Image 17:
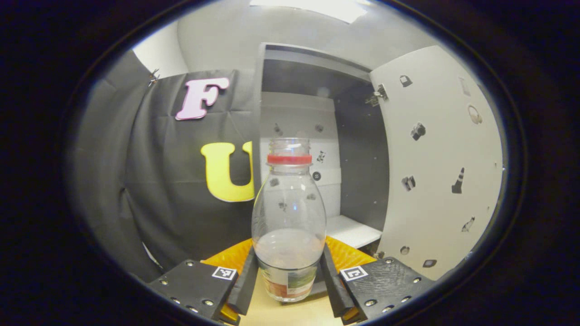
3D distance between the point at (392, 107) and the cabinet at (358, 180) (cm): 32.6
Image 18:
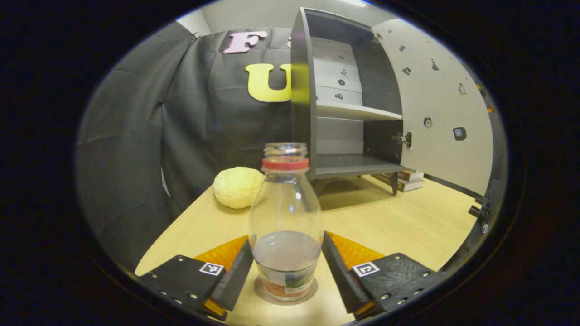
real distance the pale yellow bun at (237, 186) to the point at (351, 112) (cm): 42.2
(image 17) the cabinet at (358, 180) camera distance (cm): 50.7
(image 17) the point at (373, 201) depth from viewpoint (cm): 41.7
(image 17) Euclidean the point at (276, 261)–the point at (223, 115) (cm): 75.9
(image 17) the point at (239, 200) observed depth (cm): 62.2
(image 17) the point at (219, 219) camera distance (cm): 58.8
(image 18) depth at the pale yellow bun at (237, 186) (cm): 37.5
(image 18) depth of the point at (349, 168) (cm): 39.0
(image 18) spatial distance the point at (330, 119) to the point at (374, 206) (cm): 43.8
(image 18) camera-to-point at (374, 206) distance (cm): 40.8
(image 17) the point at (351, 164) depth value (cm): 54.6
